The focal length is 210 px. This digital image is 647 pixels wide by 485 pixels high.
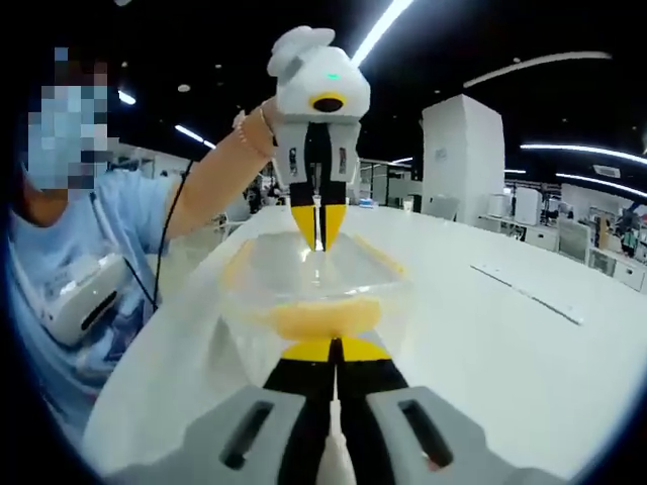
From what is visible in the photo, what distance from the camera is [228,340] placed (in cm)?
18.1

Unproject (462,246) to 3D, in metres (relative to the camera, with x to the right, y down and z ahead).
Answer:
(0.410, 0.003, 0.603)

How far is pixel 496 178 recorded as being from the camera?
253.4 centimetres

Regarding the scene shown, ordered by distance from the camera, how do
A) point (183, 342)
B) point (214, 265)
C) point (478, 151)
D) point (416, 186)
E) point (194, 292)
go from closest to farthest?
point (183, 342), point (194, 292), point (214, 265), point (478, 151), point (416, 186)

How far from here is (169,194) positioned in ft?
0.876

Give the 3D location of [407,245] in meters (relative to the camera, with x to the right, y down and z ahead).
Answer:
(0.207, 0.000, 0.589)

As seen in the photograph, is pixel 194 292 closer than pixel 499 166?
Yes

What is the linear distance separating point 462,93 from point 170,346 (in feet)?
12.521

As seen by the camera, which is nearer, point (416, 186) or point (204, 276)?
point (204, 276)

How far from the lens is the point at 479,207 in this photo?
253.7 cm

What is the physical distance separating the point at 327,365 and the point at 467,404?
0.130m

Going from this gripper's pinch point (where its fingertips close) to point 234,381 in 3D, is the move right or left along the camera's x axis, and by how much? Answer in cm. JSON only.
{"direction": "left", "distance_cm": 9.4}

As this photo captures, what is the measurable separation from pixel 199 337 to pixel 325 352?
165 millimetres

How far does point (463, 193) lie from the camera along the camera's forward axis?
251.6 centimetres

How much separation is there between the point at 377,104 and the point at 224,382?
4.322m

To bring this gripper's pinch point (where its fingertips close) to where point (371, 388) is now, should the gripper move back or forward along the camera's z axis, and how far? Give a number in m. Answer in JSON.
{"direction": "back", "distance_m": 0.064}

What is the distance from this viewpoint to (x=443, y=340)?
19.0 centimetres

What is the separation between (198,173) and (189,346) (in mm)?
235

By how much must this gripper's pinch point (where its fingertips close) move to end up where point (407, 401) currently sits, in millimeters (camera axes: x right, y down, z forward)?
(12, -4, -75)

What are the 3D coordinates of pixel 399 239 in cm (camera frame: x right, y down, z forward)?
(20.2, -1.6, 65.2)

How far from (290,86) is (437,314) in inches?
11.32

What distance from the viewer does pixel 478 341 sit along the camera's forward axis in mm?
178

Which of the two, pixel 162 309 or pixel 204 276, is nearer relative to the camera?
pixel 162 309

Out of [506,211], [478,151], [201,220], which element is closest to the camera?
[201,220]

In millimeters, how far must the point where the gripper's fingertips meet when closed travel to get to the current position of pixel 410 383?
77

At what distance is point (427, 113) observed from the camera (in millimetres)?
3005

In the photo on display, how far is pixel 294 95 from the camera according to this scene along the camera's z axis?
127 millimetres
